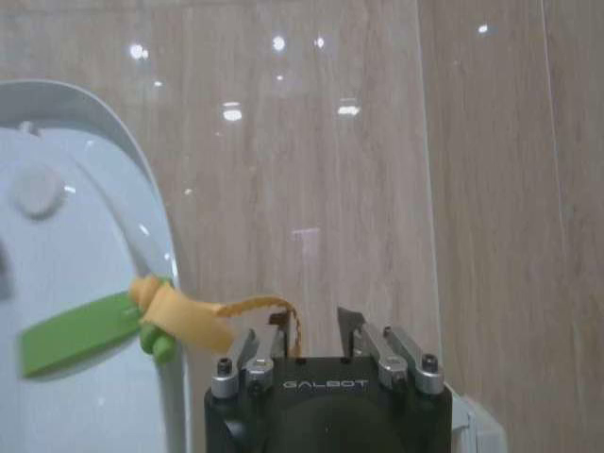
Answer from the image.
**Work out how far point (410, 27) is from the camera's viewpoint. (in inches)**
24.7 in, roughly.

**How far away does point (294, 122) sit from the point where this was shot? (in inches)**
That's 24.1 in.

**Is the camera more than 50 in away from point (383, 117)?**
No

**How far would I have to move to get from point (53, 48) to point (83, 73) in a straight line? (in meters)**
Best guess: 0.066 m.

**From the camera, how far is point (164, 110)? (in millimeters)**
Roughly 594 mm.

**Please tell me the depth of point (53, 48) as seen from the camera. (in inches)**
I'd estimate 23.4 in.

